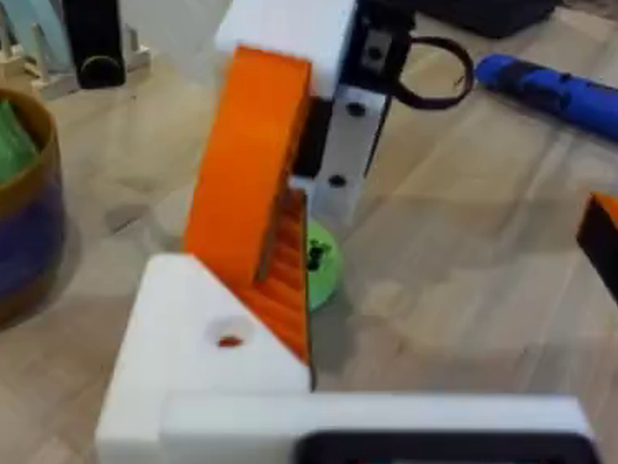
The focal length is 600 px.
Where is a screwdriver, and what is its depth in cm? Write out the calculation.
Position in the image: (603, 109)
Opposite edges: (584, 127), (601, 84)
Size in the image = √((601 − 584)² + (127 − 84)²) = 46 px
Real size ≈ 4.3 cm
Distance = focal length × real size / size in the image = 600 × 4.3 / 46 = 56.1 cm
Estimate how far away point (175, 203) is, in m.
0.455
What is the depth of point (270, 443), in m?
0.084
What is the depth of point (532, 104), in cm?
61.4
